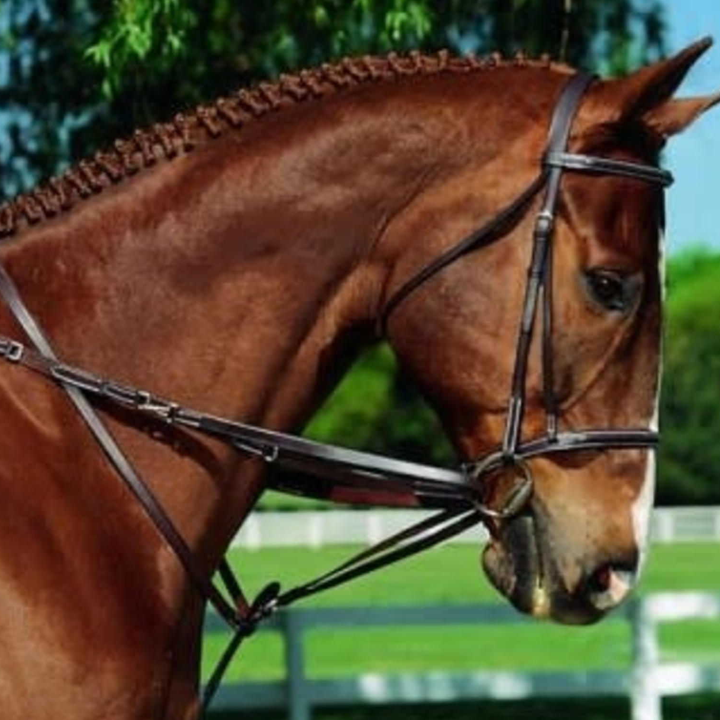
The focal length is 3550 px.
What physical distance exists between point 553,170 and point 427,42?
10510mm

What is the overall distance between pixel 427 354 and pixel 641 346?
391mm

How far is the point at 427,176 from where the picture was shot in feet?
21.5

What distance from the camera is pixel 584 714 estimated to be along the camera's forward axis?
27747mm

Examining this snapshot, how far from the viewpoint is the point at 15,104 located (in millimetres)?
18546

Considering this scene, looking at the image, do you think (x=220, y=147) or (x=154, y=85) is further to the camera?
(x=154, y=85)

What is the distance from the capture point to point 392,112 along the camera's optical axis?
21.8 feet

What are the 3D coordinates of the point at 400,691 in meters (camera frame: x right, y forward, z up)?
(0.20, 17.92, -1.67)

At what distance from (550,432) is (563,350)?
0.49ft

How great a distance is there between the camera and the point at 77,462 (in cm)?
628

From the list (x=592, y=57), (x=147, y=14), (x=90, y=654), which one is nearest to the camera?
(x=90, y=654)

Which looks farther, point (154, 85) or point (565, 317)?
point (154, 85)

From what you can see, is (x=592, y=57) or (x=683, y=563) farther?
(x=683, y=563)

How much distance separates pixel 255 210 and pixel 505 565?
2.66ft

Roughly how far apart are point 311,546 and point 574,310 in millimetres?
72524

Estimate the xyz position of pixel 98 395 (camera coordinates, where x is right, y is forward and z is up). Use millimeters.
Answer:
(-470, 6370, -63)

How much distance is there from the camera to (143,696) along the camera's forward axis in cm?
616

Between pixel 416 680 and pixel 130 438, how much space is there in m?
11.8

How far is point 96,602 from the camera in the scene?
20.1 ft

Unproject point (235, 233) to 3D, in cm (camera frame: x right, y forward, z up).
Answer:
(-23, 659, 23)

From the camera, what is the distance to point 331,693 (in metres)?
17.5

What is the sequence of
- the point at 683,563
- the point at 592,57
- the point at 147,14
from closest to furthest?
1. the point at 147,14
2. the point at 592,57
3. the point at 683,563

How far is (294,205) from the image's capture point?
660 centimetres
